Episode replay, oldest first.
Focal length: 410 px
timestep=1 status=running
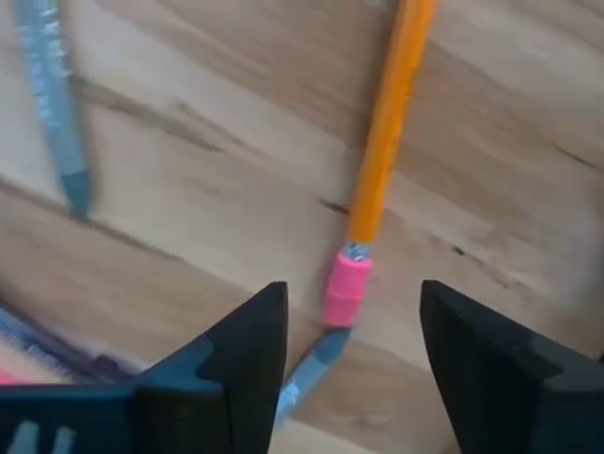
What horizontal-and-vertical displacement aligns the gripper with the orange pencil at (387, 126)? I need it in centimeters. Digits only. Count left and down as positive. [-0.6, -4.3]
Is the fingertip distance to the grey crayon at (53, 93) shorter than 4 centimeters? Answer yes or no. no
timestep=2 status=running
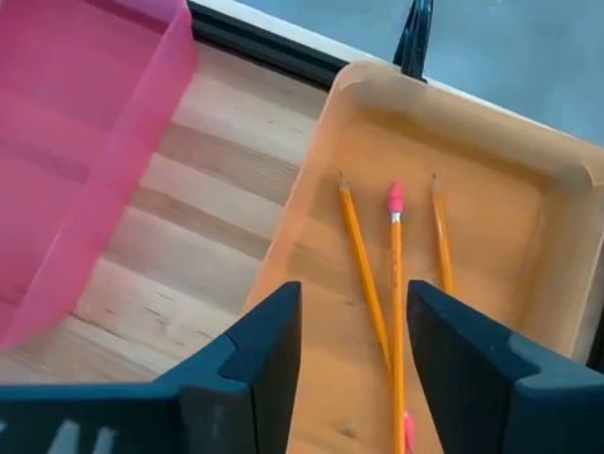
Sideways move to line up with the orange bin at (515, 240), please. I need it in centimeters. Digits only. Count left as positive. -13.5
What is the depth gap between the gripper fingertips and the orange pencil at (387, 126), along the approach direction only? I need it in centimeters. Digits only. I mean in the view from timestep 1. 1.2
